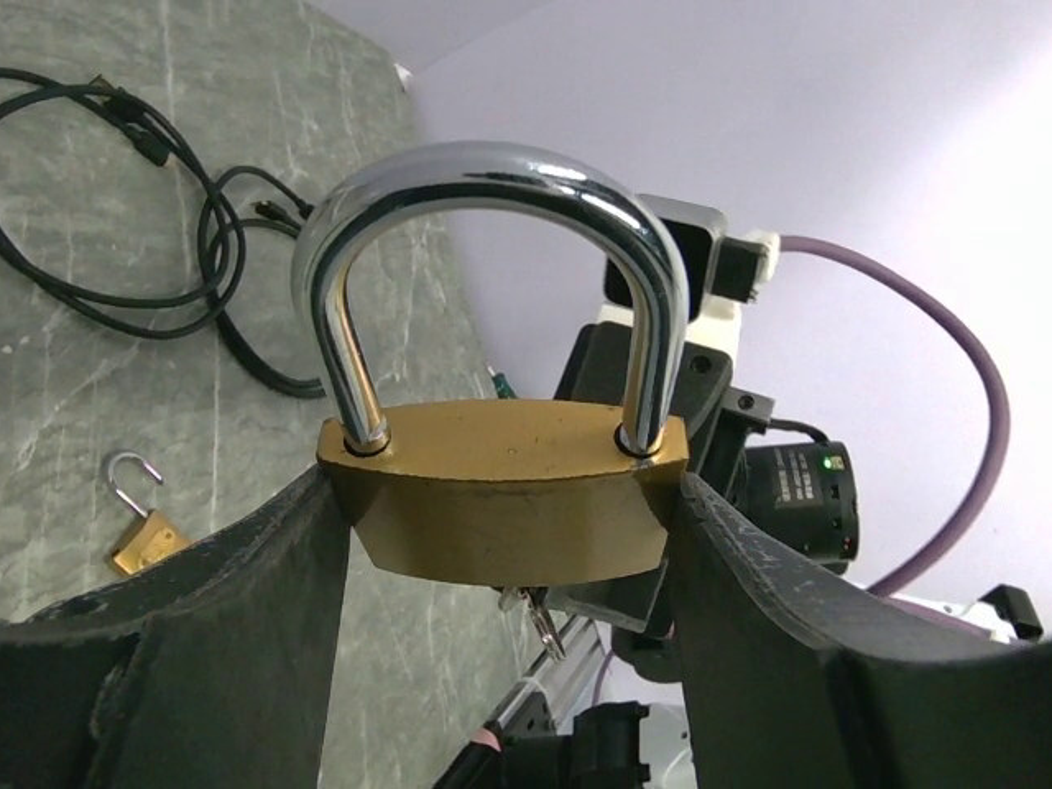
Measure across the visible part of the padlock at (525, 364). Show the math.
Real size: about 5.4 cm
Opposite edges: (325, 366), (680, 363)
Apparent size = sqrt((680 - 325)^2 + (366 - 363)^2) = 355 px
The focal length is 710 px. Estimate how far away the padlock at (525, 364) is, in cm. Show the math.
Distance = focal length * real size / apparent size = 710 * 5.4 / 355 = 10.8 cm
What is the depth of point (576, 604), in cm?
19.8
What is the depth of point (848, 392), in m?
0.76
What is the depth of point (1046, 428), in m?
0.70
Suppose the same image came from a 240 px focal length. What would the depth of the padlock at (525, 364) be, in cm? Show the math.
Distance = focal length * real size / apparent size = 240 * 5.4 / 355 = 3.7 cm
